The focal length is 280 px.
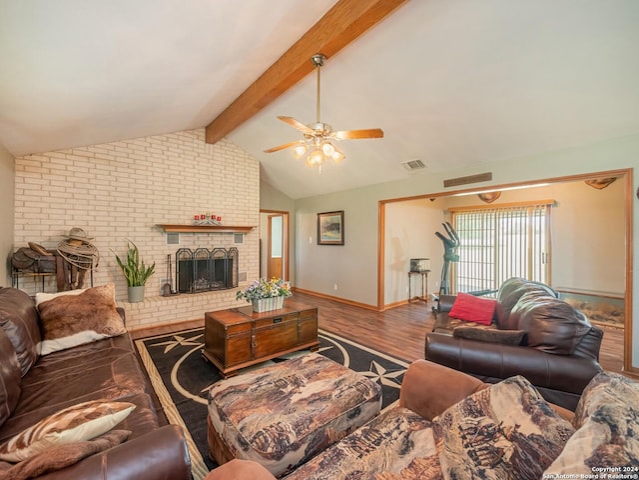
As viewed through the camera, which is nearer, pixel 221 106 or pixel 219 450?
pixel 219 450

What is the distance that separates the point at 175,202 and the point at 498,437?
4992 mm

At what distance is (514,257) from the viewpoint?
5.67 metres

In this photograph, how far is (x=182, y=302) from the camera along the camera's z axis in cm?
452

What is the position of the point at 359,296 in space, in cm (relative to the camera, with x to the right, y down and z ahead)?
(82, 114, 573)

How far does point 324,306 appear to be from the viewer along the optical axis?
224 inches

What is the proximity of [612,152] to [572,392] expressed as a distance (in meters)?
2.66

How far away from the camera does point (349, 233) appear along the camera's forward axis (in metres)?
6.00

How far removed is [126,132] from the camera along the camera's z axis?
3.93 m

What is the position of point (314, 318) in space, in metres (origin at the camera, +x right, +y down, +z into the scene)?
(-0.06, 0.92, 3.33)

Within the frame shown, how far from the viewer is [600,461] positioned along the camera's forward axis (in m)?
0.70

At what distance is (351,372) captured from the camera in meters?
2.00

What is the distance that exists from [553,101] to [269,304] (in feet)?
11.5

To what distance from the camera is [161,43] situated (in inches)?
82.8

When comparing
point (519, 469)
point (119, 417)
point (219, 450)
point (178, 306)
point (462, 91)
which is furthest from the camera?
point (178, 306)

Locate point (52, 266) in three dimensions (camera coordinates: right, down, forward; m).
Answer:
(-3.31, 0.33, 3.53)

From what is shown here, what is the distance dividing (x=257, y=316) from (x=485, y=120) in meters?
3.31

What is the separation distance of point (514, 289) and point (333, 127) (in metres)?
3.00

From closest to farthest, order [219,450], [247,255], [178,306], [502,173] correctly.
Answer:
1. [219,450]
2. [502,173]
3. [178,306]
4. [247,255]

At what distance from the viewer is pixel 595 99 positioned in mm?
2627

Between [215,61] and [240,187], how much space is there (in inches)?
117

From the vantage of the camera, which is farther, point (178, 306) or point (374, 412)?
point (178, 306)

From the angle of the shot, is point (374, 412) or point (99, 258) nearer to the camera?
point (374, 412)
